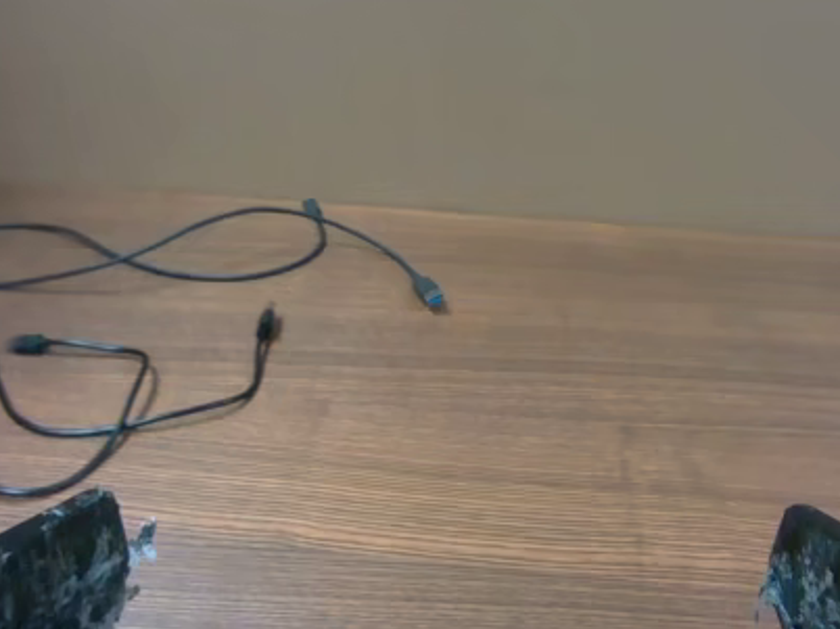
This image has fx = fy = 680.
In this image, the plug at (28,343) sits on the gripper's left.
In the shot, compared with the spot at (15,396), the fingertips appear lower.
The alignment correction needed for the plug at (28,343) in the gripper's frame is 26.2 cm left and 13.6 cm down.
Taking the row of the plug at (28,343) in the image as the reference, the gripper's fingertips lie below it.
